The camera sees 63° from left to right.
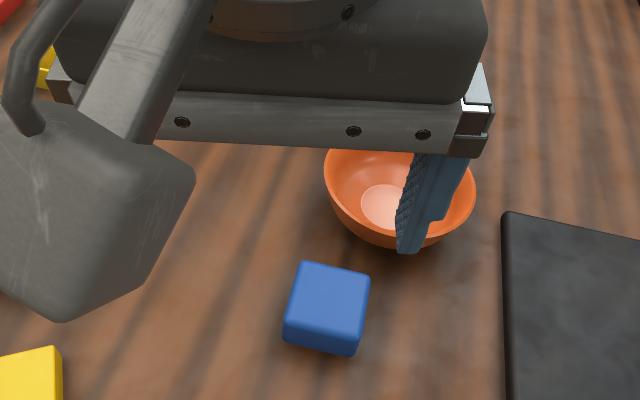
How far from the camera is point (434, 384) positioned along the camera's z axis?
0.349 m

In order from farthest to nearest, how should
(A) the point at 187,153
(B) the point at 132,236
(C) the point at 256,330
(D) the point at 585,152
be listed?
(D) the point at 585,152
(A) the point at 187,153
(C) the point at 256,330
(B) the point at 132,236

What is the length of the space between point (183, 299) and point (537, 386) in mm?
245

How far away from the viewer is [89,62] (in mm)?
135

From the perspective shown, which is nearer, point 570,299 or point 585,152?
point 570,299

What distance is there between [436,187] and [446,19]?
82 mm

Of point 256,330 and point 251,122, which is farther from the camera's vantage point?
point 256,330

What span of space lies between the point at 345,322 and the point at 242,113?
216 mm

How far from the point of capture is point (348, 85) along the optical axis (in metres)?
0.139

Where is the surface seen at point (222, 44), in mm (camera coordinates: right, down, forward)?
(-24, -38, 129)

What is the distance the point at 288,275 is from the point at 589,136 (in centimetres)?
35.5

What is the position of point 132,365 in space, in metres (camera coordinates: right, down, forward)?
(-0.120, 0.106, 0.335)

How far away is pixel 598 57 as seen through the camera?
636 millimetres

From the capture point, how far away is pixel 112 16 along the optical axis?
12.4 centimetres

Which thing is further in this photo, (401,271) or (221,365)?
(401,271)

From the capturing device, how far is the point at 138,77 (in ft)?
0.267

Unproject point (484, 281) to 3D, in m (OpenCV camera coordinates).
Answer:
(0.128, 0.063, 0.407)

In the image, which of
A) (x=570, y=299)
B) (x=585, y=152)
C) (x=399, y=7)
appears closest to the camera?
(x=399, y=7)

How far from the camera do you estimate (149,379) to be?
1.084 feet

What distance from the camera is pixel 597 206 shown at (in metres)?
0.473

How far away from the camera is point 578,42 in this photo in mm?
654

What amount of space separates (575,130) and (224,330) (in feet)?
1.344

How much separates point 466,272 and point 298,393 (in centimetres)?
16.4
